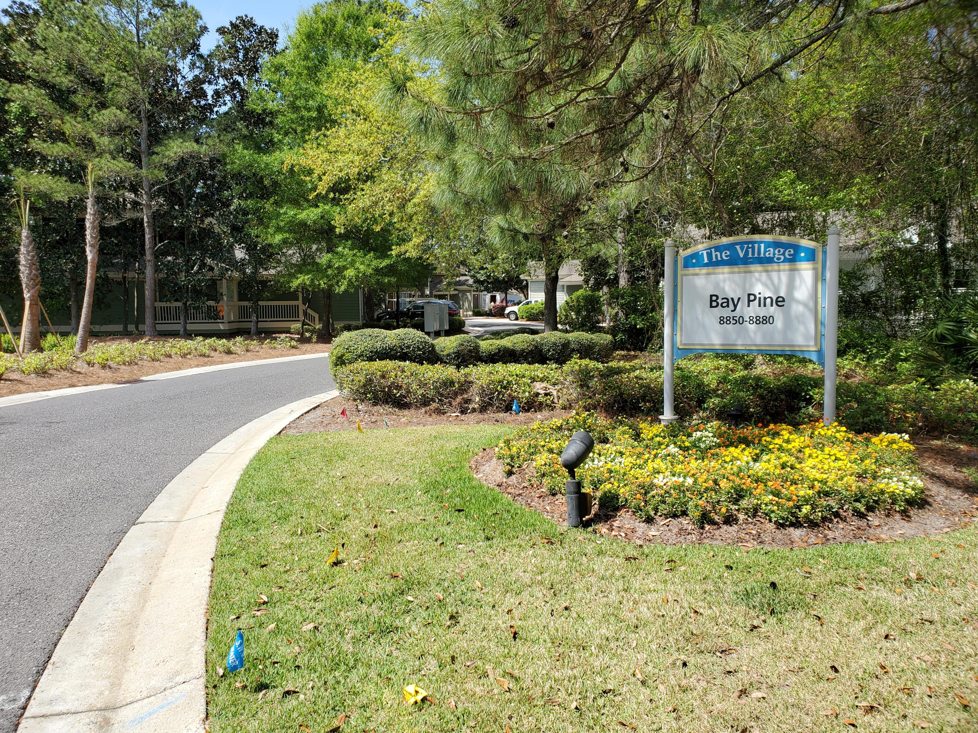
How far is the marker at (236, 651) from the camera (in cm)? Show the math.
Opposite edges: (238, 630), (237, 670)
True size parallel to the image plane: about 15.8 cm
Size in pixels = sqrt((238 - 237)^2 + (670 - 630)^2) = 40 px
Focal length: about 730 px
Depth = focal length * true size / size in pixels = 730 * 15.8 / 40 = 288.4 cm
